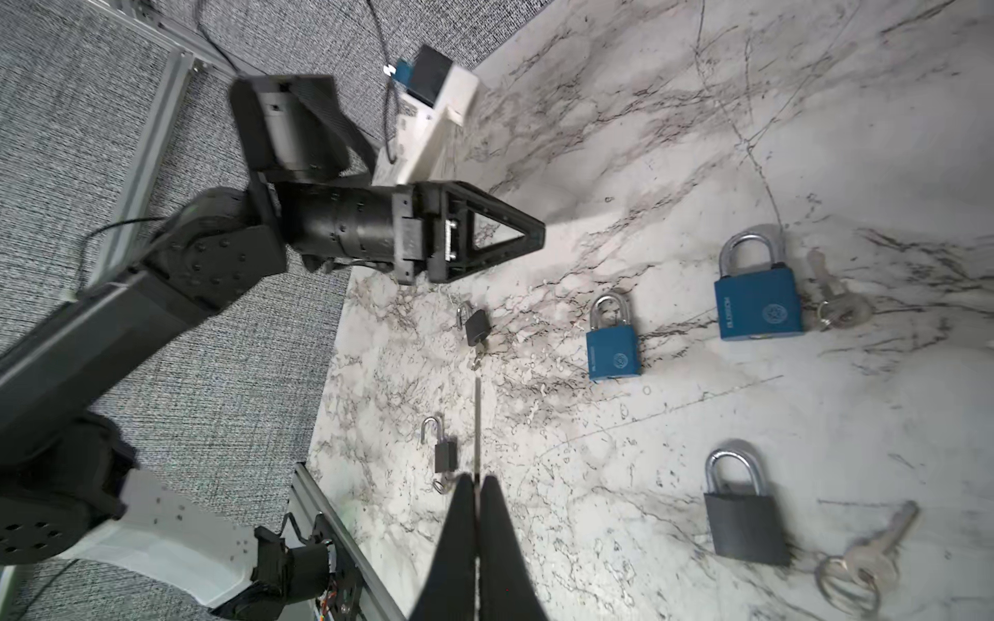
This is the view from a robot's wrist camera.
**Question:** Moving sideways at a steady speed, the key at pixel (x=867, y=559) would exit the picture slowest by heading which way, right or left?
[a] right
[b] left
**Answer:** [b]

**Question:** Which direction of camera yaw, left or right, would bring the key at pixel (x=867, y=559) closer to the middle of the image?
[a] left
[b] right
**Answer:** [b]

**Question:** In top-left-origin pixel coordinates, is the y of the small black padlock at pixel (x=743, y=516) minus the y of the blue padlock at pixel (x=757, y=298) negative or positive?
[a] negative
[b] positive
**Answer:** [b]

